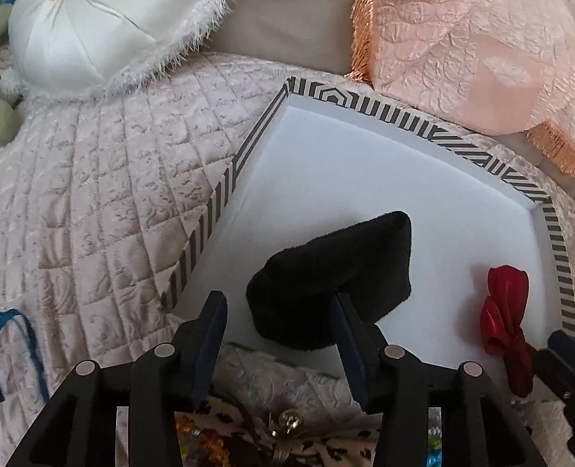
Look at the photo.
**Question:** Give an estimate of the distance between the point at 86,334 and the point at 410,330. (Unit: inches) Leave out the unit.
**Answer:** 8.3

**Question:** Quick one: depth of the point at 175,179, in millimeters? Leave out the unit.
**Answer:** 204

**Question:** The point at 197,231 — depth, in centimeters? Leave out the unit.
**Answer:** 14.2

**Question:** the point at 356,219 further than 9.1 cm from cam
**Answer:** yep

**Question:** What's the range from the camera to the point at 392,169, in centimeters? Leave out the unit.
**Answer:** 22.9

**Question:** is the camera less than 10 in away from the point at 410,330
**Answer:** yep

